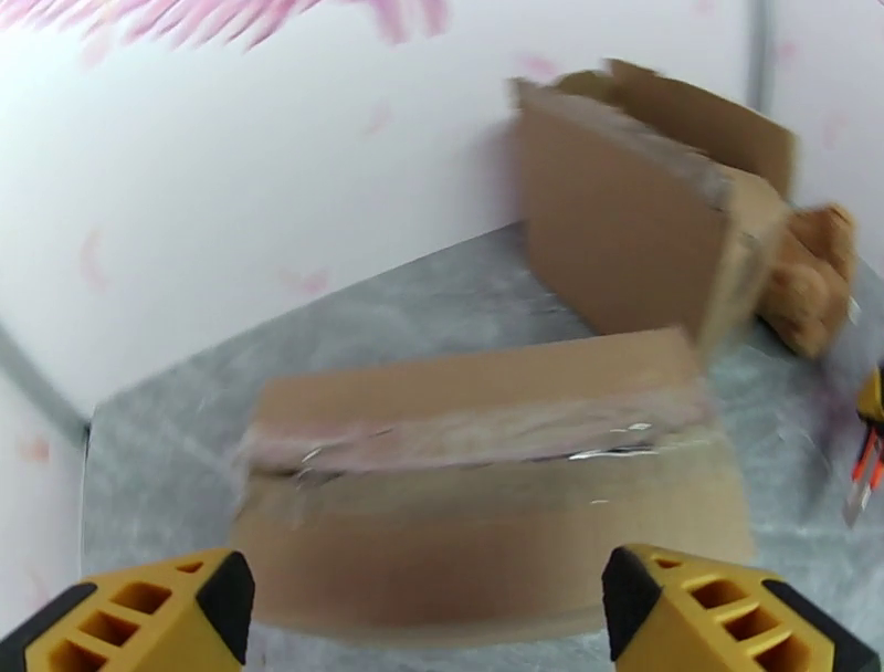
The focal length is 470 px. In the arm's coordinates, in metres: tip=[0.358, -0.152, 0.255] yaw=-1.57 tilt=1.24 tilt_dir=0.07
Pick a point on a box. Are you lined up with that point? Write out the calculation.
Box: at (449, 500)
Where the gripper would land if it went straight down: (477, 625)
Gap right in the image ≈ -0.010 m
Gap up in the image ≈ 0.055 m
Image right, in the arm's axes = (cos(yaw), sin(yaw)) = (cos(-1.57), sin(-1.57)) = (0.001, -1.000)
Image up, in the arm's axes = (-sin(yaw), cos(yaw)) = (1.000, 0.001)
Move = gap right * image right + gap up * image up = -0.010 * (0.001, -1.000) + 0.055 * (1.000, 0.001) = (0.055, 0.010) m
New position = tip + move = (0.358, -0.152) + (0.055, 0.010) = (0.413, -0.142) m
Distance to move = sqrt(0.055^2 + 0.010^2) = 0.056 m
Lined up (within 0.02 m)? 0.056 >= 0.02, so no
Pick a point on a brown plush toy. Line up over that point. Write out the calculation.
Brown plush toy: at (806, 300)
Where the gripper would land if it went straight down: (477, 625)
Gap right in the image ≈ 0.293 m
Gap up in the image ≈ 0.199 m
Image right, in the arm's axes = (cos(yaw), sin(yaw)) = (cos(-1.57), sin(-1.57)) = (0.001, -1.000)
Image up, in the arm's axes = (-sin(yaw), cos(yaw)) = (1.000, 0.001)
Move = gap right * image right + gap up * image up = 0.293 * (0.001, -1.000) + 0.199 * (1.000, 0.001) = (0.199, -0.293) m
New position = tip + move = (0.358, -0.152) + (0.199, -0.293) = (0.557, -0.445) m
Distance to move = sqrt(0.199^2 + (-0.293)^2) = 0.354 m
Lined up before moving (within 0.02 m)? 0.354 >= 0.02, so no
